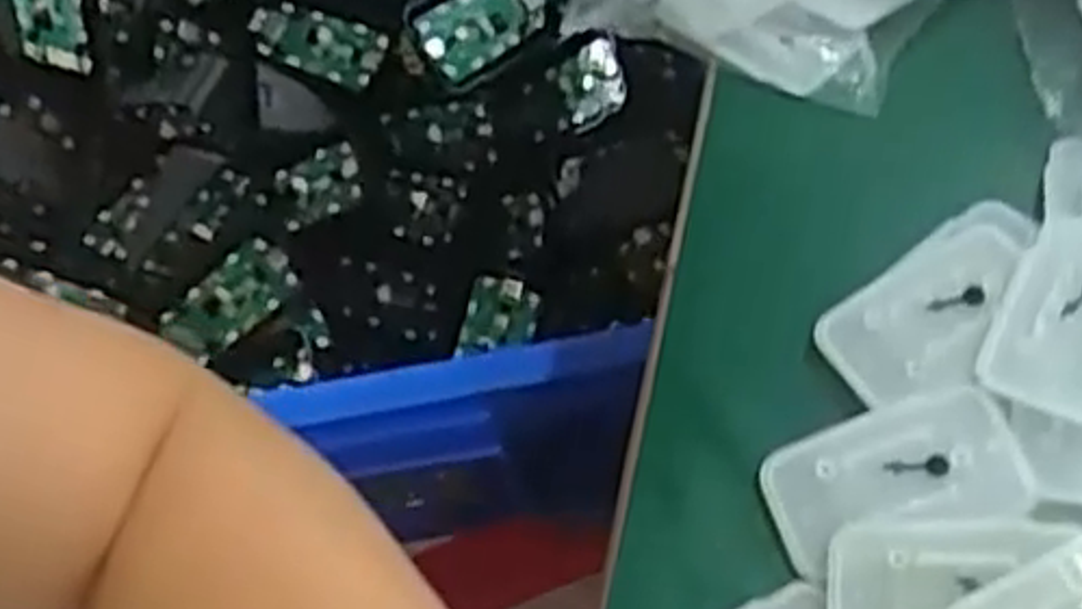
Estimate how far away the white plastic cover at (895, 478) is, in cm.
35.5
